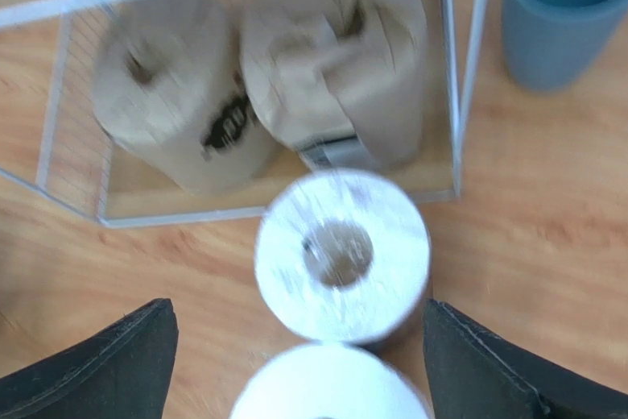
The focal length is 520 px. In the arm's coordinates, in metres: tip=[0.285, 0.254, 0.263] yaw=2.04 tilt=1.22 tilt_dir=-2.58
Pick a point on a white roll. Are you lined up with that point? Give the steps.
White roll: at (342, 244)
Going straight down, the gripper lands at: (365, 365)
Gap right in the image ≈ -0.009 m
Gap up in the image ≈ 0.065 m
Image right, in the arm's axes = (cos(yaw), sin(yaw)) = (cos(2.04), sin(2.04)) = (-0.452, 0.892)
Image up, in the arm's axes = (-sin(yaw), cos(yaw)) = (-0.892, -0.452)
Move = gap right × image right + gap up × image up = -0.009 × (-0.452, 0.892) + 0.065 × (-0.892, -0.452) = (-0.054, -0.037) m
New position = tip + move = (0.285, 0.254) + (-0.054, -0.037) = (0.231, 0.217) m
Length of the move = √((-0.054)² + (-0.037)²) = 0.065 m
Lined up (within 0.02 m)? 0.065 ≥ 0.02, so no
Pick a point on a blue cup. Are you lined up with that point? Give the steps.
Blue cup: at (550, 16)
Going straight down, the gripper lands at: (365, 365)
Gap right in the image ≈ 0.117 m
Gap up in the image ≈ 0.191 m
Image right, in the arm's axes = (cos(yaw), sin(yaw)) = (cos(2.04), sin(2.04)) = (-0.452, 0.892)
Image up, in the arm's axes = (-sin(yaw), cos(yaw)) = (-0.892, -0.452)
Move = gap right × image right + gap up × image up = 0.117 × (-0.452, 0.892) + 0.191 × (-0.892, -0.452) = (-0.223, 0.018) m
New position = tip + move = (0.285, 0.254) + (-0.223, 0.018) = (0.062, 0.272) m
Length of the move = √((-0.223)² + 0.018²) = 0.224 m
Lined up (within 0.02 m)? 0.224 ≥ 0.02, so no
